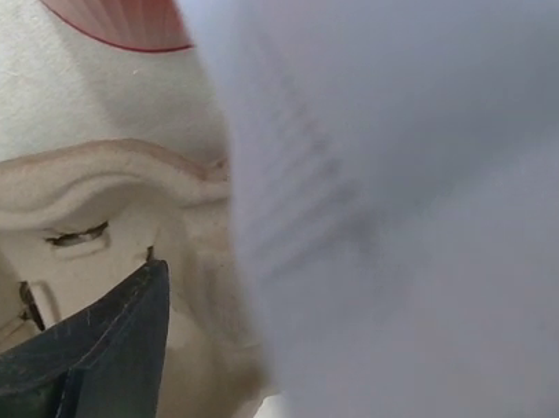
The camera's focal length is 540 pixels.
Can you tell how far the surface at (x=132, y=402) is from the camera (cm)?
Somewhere near 9.9cm.
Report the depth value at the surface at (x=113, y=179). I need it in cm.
Close to 14.7cm.
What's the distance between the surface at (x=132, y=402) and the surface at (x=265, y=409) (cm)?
The distance is about 15.7cm.
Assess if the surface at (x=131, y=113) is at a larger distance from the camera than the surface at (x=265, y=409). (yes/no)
no
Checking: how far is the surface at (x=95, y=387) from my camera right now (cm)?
Approximately 7.5cm.
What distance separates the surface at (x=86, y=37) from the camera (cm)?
Roughly 19.8cm from the viewpoint.
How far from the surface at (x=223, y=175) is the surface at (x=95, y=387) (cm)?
Somewhere around 9.1cm.
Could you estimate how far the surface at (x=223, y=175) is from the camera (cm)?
The camera is 15.8cm from the surface at (x=223, y=175).
